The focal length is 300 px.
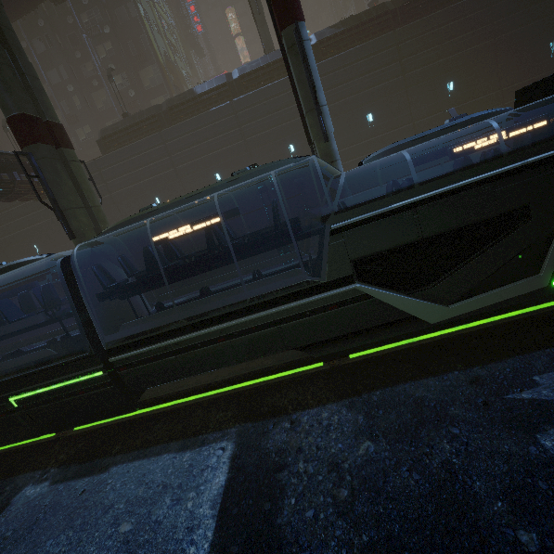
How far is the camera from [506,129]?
6138mm

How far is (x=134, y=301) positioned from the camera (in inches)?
402

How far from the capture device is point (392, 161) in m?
22.5

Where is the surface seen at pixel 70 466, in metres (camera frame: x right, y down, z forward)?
(-6.26, 5.75, 8.84)

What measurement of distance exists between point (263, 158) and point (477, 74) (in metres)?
15.8

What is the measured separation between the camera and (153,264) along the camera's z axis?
7998 mm

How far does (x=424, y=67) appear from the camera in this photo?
20824 millimetres

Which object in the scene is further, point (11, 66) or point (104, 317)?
point (11, 66)

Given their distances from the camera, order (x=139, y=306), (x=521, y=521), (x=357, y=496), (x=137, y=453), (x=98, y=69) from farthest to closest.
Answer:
(x=98, y=69), (x=139, y=306), (x=137, y=453), (x=357, y=496), (x=521, y=521)

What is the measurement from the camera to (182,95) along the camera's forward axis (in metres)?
22.9

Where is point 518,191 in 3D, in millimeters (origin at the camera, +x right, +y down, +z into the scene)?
(4987, -1759, 6258)

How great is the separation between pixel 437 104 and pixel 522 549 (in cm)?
2509

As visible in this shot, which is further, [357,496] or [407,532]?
[357,496]

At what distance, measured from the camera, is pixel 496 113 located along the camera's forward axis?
22.4 feet

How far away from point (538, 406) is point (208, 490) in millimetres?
6931

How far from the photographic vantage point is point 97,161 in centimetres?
2371

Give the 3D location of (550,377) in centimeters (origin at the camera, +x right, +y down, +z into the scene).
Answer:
(575, 212, 633)

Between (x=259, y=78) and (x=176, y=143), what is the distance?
780 centimetres

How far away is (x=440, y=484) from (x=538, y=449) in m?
1.76

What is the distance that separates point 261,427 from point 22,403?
711 cm

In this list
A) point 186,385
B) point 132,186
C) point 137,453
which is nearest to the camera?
point 137,453

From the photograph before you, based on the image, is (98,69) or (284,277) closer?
(284,277)

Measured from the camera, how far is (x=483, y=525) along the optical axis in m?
4.35
